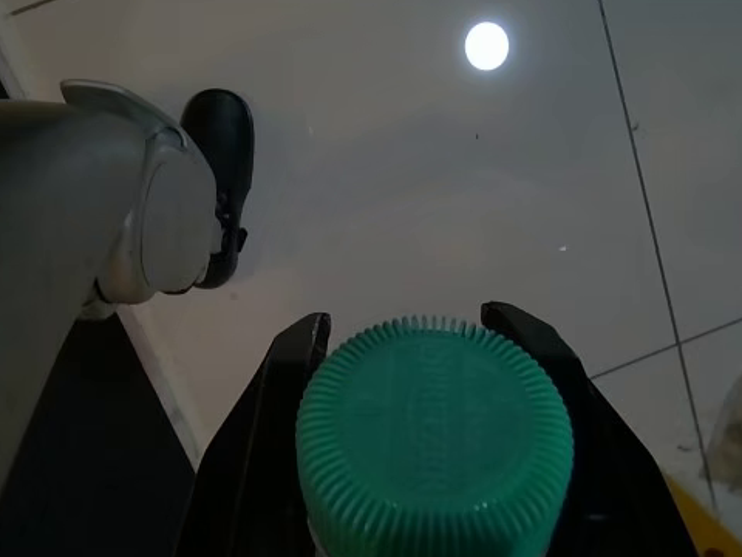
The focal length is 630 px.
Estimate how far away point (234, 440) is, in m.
0.073
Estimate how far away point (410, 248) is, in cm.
65.0
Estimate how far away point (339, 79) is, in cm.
59.9
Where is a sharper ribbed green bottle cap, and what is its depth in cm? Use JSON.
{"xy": [436, 433], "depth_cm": 6.5}
